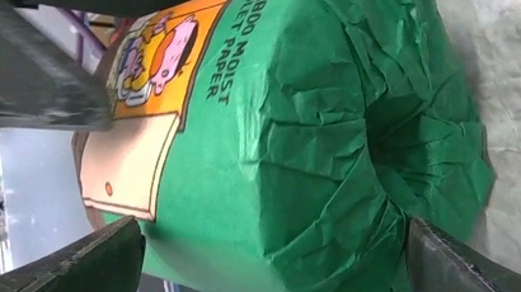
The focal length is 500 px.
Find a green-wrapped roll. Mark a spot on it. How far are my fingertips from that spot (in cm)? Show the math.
Where the fingertips would meet: at (271, 229), depth ≈ 14.9 cm
Green-wrapped roll: at (297, 116), depth ≈ 11.4 cm
Forward = object depth − fingertip depth = 11.4 − 14.9 = -3.5 cm
Right of the fingertips ≈ 0.7 cm
Down from the fingertips ≈ -3.0 cm
Total distance = √(forward² + right² + down²) = √((-3.5)² + 0.7² + (-3.0)²) = 4.7 cm
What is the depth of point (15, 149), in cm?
62.9
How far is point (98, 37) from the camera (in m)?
0.425
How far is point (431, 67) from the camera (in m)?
0.148
